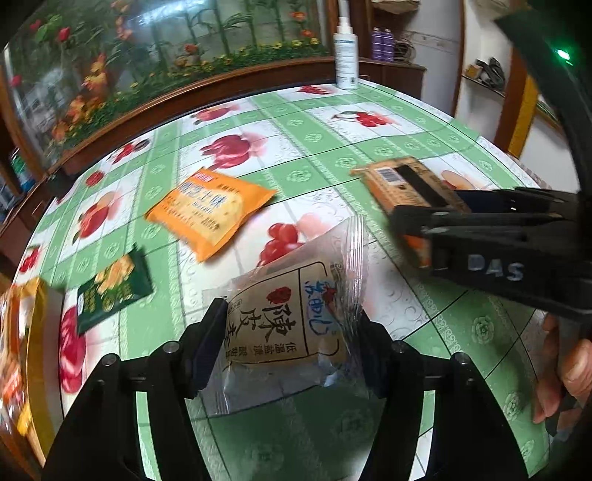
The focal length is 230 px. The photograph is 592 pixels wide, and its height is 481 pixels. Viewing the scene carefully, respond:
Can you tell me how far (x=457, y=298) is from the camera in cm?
11.3

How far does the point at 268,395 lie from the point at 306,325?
0.05 m

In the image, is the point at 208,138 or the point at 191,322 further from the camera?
the point at 208,138

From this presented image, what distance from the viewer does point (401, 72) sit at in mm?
906

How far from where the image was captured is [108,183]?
270 mm

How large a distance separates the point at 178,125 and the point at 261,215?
0.32m

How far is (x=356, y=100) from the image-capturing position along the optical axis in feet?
1.12

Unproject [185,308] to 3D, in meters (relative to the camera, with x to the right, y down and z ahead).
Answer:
(-0.063, 0.042, 0.133)

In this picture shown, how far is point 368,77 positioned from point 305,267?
132.6 centimetres

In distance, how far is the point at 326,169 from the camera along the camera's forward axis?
0.679ft

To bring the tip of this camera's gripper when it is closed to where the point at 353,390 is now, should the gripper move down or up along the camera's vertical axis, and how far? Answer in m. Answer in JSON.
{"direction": "down", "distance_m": 0.039}

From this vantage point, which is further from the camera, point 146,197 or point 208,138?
point 208,138

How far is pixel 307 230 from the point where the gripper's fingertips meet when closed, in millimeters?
55

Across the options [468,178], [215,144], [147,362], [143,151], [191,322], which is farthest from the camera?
[143,151]

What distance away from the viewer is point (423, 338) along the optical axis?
0.10 metres

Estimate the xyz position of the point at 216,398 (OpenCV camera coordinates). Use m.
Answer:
(-0.036, 0.083, 0.097)

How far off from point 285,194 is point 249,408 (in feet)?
0.52

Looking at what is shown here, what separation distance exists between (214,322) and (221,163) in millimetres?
195

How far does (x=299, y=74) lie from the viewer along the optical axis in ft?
3.04

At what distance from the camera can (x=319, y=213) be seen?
17.0 cm

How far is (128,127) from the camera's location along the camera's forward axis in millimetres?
774

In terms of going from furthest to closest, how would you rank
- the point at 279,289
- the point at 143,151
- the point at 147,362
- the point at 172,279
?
the point at 143,151
the point at 172,279
the point at 279,289
the point at 147,362

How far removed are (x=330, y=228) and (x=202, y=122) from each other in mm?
322

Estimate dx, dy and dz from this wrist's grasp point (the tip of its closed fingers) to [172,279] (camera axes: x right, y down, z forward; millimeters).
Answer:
(-80, -9, 17)

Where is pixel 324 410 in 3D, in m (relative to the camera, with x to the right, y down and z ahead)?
(0.020, 0.082, 0.089)

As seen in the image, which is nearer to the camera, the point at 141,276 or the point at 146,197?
the point at 141,276

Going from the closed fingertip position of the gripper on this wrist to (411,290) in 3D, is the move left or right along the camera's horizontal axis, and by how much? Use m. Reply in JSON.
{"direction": "right", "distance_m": 0.078}
